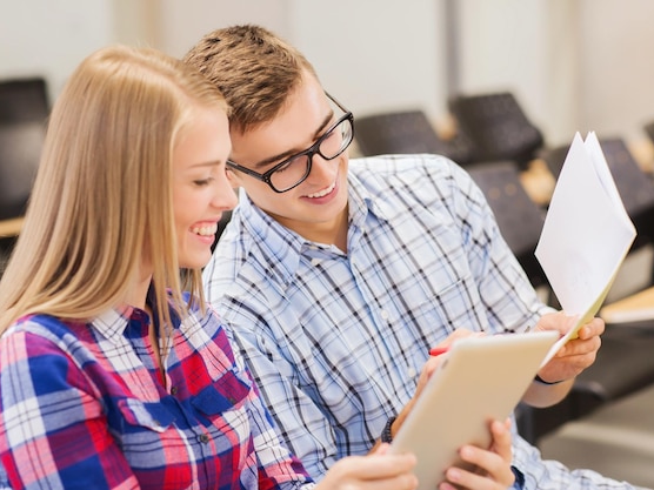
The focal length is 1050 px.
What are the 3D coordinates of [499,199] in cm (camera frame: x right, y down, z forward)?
(46, -12, 279)

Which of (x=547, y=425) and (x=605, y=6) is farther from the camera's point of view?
(x=605, y=6)

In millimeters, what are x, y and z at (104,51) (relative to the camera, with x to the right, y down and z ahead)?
(-272, -236, 1277)

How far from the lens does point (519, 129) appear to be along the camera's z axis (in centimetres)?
563

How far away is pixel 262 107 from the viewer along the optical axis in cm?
160

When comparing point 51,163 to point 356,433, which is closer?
point 51,163

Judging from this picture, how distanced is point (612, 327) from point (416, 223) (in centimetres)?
153

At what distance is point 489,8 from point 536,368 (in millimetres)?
6675

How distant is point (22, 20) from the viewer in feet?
22.9

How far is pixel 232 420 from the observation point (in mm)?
1351

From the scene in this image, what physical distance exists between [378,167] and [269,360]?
18.0 inches

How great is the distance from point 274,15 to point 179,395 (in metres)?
5.55

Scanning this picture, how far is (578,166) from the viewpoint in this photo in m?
1.45

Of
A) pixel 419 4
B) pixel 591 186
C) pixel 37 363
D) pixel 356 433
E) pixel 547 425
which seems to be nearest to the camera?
pixel 37 363

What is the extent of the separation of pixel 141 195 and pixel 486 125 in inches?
176

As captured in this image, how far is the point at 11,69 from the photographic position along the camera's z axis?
7.18 m

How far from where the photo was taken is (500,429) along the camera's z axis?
4.18 ft

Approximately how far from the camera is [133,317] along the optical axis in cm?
128

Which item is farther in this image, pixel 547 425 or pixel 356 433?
pixel 547 425

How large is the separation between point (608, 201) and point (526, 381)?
277 millimetres

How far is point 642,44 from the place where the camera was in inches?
298

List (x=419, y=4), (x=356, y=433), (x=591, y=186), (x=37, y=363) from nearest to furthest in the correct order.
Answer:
(x=37, y=363)
(x=591, y=186)
(x=356, y=433)
(x=419, y=4)

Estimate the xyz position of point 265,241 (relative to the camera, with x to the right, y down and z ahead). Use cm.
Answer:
(-10, -1, 173)
